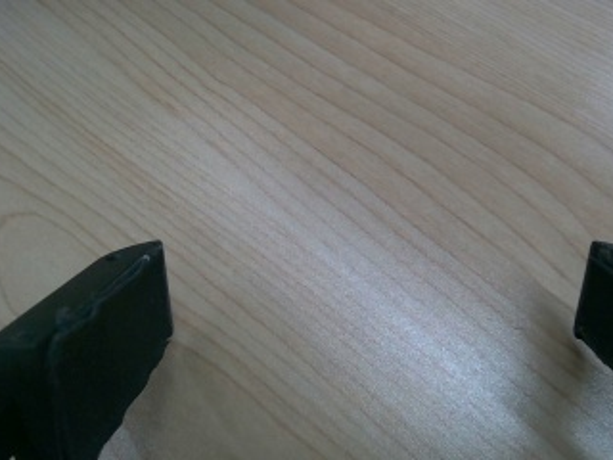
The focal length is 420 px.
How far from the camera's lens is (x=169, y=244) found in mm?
117

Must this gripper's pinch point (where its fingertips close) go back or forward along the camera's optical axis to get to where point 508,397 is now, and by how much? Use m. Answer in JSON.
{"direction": "back", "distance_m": 0.020}

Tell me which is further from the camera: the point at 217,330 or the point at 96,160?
the point at 96,160

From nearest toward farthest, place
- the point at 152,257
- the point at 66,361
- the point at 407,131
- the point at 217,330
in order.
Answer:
the point at 66,361
the point at 152,257
the point at 217,330
the point at 407,131

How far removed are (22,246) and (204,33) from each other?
0.094 meters

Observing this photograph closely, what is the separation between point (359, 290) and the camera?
0.107m

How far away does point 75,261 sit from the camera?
11.7 cm

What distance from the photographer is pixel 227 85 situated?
0.143 m

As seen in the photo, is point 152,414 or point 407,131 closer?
point 152,414

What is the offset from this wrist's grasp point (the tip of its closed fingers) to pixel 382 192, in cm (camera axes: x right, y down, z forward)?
(0.5, -1.7, 0.7)

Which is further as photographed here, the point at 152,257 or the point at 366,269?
the point at 366,269

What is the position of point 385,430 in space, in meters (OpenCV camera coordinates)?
(0.018, 0.045, 0.091)

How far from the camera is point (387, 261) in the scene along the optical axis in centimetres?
10.9

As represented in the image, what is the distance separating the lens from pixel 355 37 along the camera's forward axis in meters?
0.149

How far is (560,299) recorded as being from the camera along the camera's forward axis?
100 mm

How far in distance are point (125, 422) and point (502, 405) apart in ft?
0.282

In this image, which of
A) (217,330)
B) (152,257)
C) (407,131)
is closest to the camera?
(152,257)

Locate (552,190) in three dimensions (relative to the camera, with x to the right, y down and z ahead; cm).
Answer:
(7.1, -1.1, 11.4)

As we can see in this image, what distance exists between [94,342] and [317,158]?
80mm

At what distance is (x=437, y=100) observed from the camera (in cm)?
13.3

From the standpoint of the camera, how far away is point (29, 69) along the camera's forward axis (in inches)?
6.07

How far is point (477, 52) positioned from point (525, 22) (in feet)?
0.084

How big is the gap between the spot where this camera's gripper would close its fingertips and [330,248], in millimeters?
10

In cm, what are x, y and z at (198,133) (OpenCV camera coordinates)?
(-3.4, -3.1, 13.4)

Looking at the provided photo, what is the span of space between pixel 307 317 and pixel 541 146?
0.087 meters

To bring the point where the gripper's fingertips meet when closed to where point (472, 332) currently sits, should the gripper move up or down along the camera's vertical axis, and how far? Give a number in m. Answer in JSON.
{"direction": "down", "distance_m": 0.019}

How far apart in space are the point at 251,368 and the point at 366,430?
0.098 feet
